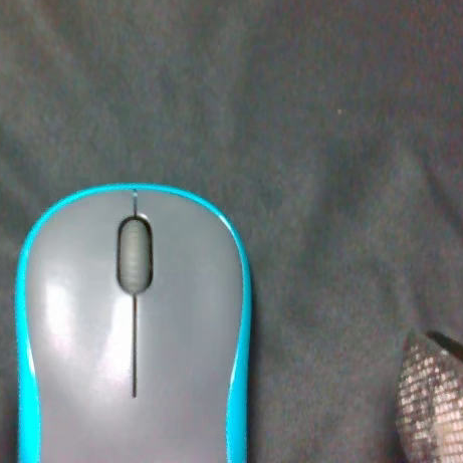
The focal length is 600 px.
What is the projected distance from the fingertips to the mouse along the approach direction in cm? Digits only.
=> 2.2
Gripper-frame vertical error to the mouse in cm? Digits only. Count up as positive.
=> 0.9
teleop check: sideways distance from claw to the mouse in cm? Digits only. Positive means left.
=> 0.8
